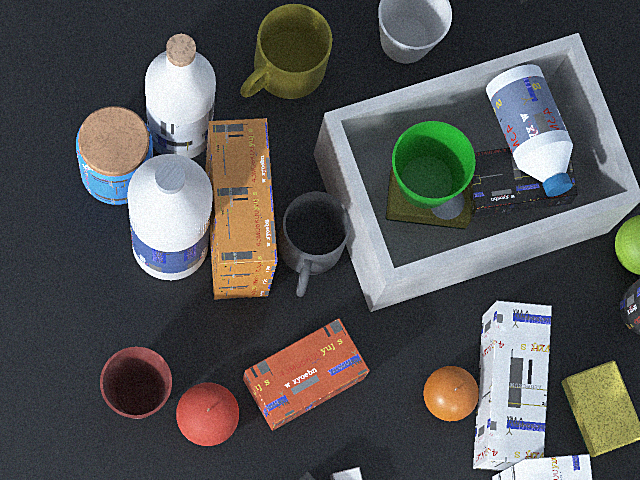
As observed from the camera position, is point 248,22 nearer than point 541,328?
No

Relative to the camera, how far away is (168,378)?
2.005 metres

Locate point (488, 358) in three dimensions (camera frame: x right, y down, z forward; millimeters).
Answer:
(189, 133, 2071)

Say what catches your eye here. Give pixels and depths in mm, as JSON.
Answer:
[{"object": "mug", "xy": [313, 235], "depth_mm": 2147}, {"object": "box", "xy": [241, 208], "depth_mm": 1944}]

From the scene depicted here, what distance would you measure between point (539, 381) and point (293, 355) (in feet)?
0.897

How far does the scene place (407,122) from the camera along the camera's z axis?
2123mm

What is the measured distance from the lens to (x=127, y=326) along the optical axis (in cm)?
211.1

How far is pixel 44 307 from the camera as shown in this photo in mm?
2108

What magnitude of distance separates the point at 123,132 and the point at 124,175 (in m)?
0.047

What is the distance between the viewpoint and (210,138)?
1.958 m

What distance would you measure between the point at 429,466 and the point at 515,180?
1.118 feet

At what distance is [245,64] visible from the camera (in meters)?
2.190

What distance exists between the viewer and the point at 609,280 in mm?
2167

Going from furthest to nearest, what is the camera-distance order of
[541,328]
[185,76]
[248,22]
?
[248,22] → [541,328] → [185,76]

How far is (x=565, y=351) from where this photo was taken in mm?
2145

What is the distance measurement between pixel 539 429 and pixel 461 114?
39.6 centimetres

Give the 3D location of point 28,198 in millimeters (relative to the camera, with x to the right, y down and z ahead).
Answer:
(-338, -48, 2134)
